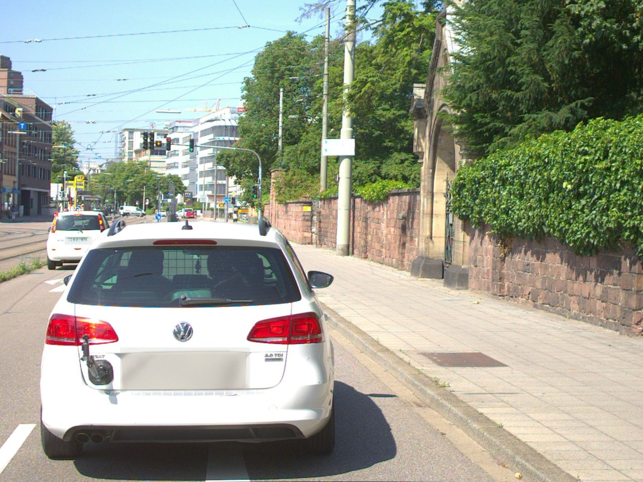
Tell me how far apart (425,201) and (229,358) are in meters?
22.9

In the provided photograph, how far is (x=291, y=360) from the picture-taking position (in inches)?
279

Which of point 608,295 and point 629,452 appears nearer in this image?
point 629,452

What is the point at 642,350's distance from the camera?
14.2m

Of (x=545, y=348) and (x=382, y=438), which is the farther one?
(x=545, y=348)

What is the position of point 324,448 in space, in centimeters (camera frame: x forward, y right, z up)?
(722, 1, -108)

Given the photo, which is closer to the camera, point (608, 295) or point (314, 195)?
point (608, 295)

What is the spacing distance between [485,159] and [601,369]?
13220 mm

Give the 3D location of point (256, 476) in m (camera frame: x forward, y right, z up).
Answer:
(7.68, -0.36, -1.31)

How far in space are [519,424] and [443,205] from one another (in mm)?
20006

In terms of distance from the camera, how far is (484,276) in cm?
2465

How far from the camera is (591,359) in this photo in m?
13.0

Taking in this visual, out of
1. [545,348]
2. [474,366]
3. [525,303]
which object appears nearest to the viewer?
[474,366]

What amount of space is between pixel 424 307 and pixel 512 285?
7.57 ft

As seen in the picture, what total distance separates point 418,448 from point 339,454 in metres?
1.03

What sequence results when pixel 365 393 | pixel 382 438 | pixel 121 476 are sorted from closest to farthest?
1. pixel 121 476
2. pixel 382 438
3. pixel 365 393

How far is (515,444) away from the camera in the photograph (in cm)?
850

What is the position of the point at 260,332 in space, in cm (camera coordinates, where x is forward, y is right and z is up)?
(742, -33, -49)

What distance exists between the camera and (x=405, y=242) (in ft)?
109

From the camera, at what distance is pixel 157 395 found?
6979 mm

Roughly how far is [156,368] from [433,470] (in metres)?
1.82

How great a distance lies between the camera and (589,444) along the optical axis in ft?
27.5

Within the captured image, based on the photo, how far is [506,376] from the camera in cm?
1203
